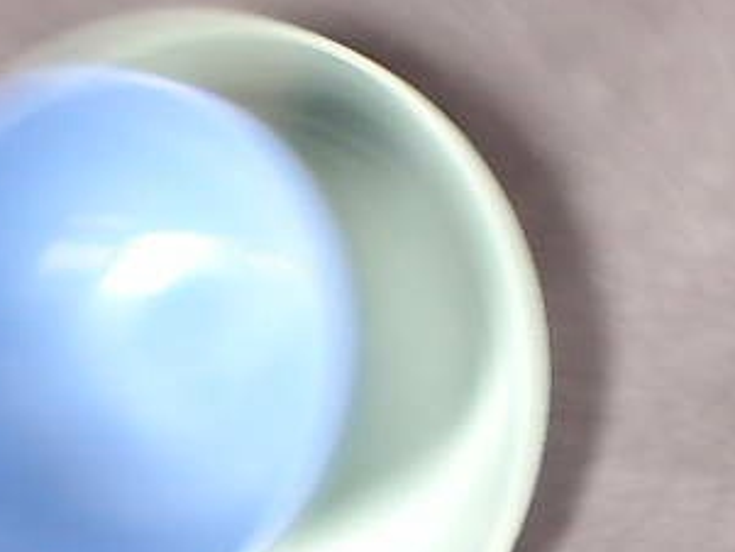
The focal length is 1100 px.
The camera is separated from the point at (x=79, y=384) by 31.5 centimetres.
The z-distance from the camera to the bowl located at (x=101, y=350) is 31.7 centimetres.
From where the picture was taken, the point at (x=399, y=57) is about 30.8 centimetres away.
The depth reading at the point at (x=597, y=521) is 26.9 centimetres.
